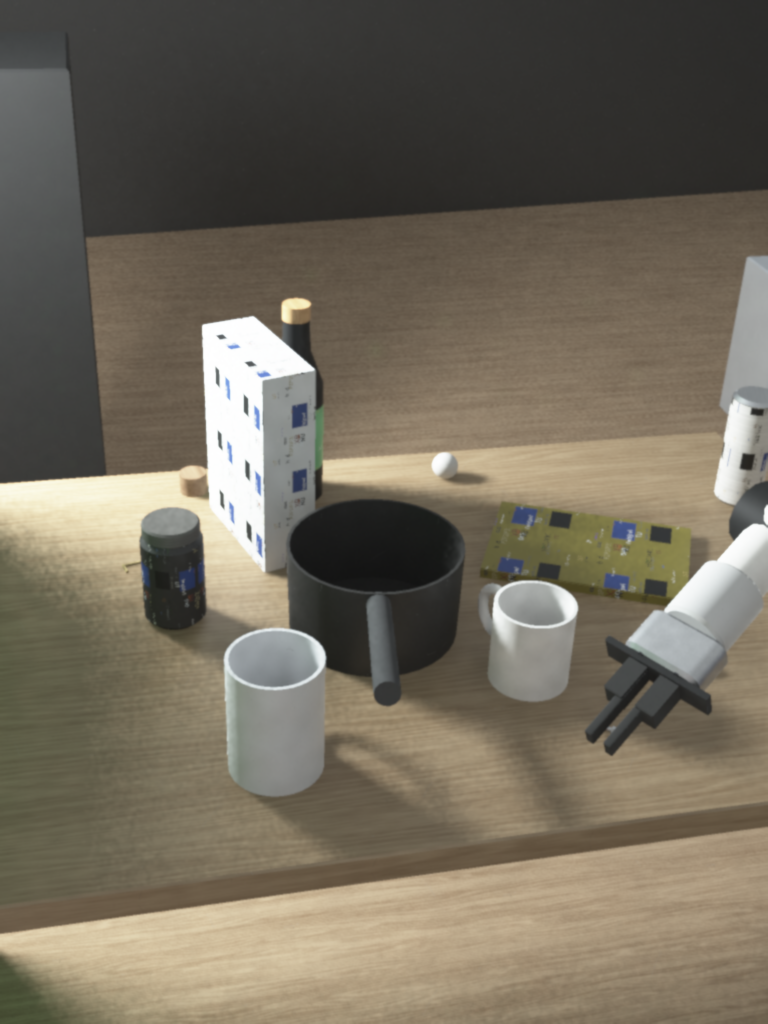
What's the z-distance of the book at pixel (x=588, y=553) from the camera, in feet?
4.5ft

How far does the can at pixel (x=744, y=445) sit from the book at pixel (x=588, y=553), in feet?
0.8ft

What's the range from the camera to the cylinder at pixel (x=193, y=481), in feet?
4.8ft

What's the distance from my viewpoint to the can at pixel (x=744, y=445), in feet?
4.8ft

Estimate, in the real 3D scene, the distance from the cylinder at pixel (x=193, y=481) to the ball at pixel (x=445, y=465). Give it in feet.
1.0ft

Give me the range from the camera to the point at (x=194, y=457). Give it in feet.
10.4ft

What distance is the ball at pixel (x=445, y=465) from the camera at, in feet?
4.9ft

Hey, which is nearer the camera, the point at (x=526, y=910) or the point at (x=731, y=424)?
the point at (x=731, y=424)

